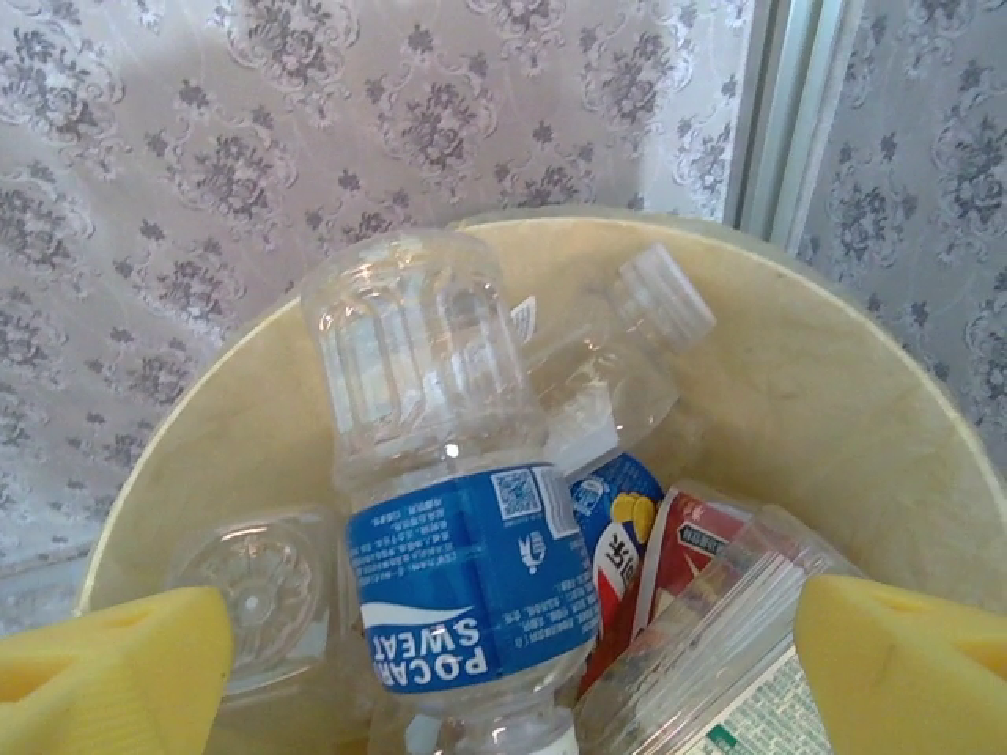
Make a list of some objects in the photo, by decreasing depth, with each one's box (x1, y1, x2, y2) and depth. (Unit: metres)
1. clear plastic bottle: [524, 244, 716, 481]; 0.227 m
2. clear plastic bottle: [301, 231, 598, 755]; 0.145 m

